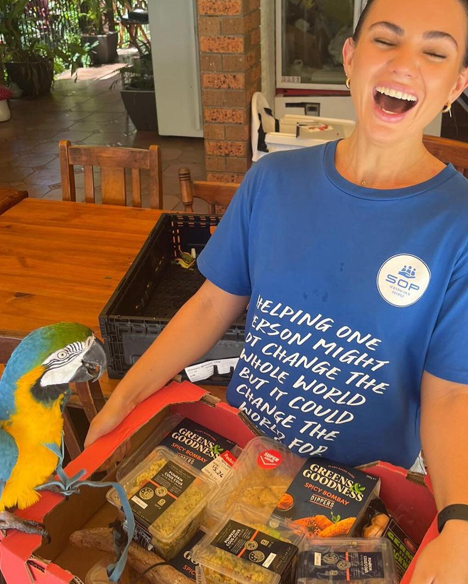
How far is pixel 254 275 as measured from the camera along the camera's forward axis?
1101 millimetres

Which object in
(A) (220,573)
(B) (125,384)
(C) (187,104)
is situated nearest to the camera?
(A) (220,573)

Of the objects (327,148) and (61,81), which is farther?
(61,81)

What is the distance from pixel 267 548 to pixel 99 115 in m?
6.01

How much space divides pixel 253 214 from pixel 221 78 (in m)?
2.50

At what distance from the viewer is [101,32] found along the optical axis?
8.89 metres

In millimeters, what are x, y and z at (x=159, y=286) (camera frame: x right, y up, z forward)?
(-206, 16, 1736)

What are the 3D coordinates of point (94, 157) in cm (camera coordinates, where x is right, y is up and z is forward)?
(-54, 52, 240)

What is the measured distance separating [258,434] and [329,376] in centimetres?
15

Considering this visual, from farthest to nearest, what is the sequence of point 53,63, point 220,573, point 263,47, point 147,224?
point 53,63
point 263,47
point 147,224
point 220,573

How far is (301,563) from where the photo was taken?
782mm

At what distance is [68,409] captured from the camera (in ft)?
5.97

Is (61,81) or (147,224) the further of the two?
(61,81)

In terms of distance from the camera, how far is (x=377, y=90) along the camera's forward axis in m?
0.97

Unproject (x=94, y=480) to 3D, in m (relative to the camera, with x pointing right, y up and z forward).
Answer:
(-0.21, -0.28, 0.94)

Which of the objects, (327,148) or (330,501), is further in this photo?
(327,148)

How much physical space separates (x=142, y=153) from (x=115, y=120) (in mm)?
3993

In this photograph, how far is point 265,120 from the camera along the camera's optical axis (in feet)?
9.54

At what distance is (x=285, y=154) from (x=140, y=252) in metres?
0.62

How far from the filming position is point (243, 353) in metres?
1.14

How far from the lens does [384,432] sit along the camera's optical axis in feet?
3.41

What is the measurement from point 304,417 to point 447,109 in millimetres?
591

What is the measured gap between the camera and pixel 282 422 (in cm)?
110
